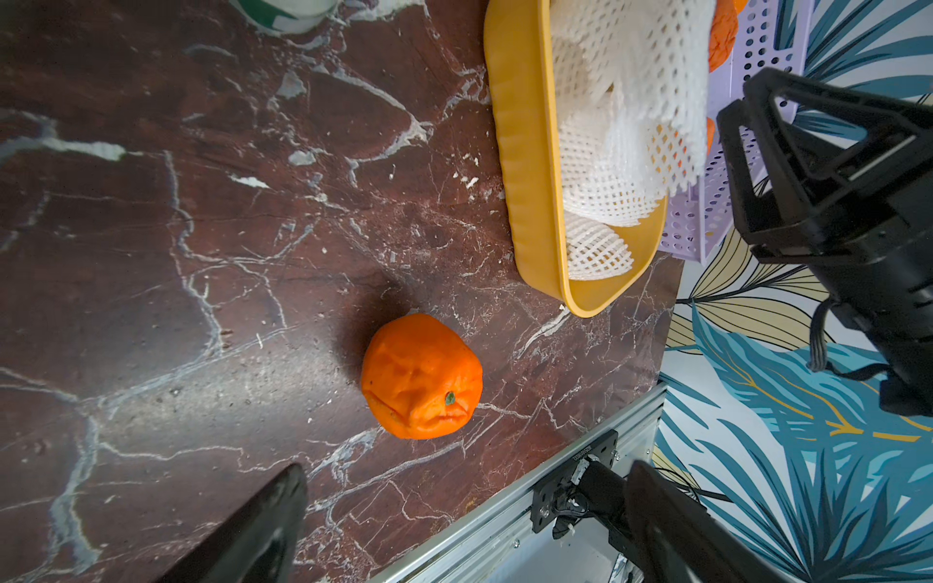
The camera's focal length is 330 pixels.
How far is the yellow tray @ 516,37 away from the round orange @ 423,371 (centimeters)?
roughly 19.1 cm
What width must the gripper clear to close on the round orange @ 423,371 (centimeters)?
Maybe 6.7 cm.
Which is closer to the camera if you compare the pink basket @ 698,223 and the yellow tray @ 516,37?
The yellow tray is closer to the camera.
